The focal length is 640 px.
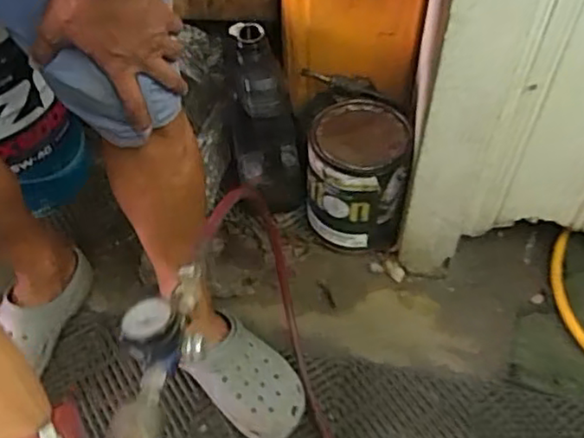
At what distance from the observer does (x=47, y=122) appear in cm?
102.5

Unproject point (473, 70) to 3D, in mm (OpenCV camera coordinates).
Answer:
(209, -171, 746)

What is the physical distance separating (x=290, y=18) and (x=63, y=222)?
1.726 feet

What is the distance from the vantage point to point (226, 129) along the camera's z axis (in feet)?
4.043

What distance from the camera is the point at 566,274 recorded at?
107.3cm

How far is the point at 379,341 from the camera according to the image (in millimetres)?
1028

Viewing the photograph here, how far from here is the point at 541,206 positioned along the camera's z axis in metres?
0.993

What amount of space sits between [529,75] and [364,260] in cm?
44.6

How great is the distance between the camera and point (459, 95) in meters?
0.772

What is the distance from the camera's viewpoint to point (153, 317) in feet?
1.409

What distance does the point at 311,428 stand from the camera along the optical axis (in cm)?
93.2

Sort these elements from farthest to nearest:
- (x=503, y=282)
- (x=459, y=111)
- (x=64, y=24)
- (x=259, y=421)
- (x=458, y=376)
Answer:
(x=503, y=282), (x=458, y=376), (x=259, y=421), (x=459, y=111), (x=64, y=24)

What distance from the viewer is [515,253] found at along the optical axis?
1.106 metres

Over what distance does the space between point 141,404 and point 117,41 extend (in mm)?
333

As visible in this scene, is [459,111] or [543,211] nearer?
[459,111]

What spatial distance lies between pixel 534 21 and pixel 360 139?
1.052ft

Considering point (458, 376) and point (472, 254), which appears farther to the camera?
point (472, 254)

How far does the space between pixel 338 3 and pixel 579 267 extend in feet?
1.920

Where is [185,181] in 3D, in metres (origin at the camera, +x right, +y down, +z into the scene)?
(-0.133, -0.047, 0.787)

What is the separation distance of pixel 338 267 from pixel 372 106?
0.921 ft

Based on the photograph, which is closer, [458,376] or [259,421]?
[259,421]

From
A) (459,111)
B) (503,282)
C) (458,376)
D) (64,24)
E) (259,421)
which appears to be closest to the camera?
(64,24)

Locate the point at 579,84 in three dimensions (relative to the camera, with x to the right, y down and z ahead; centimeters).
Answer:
(36.5, -17.1, 82.9)
